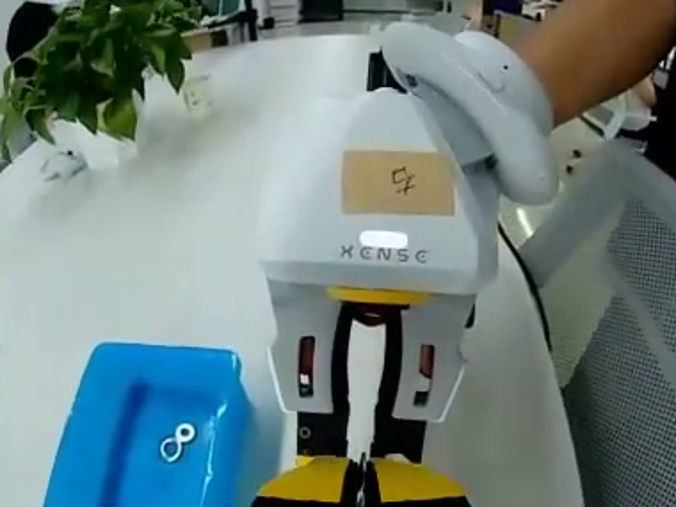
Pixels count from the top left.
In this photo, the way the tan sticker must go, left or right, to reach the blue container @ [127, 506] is left.
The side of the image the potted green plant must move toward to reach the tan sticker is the right.
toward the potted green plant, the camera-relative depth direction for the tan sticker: farther
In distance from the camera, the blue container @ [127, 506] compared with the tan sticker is farther.
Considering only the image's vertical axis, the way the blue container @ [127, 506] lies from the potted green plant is down.
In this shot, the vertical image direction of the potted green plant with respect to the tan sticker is up.
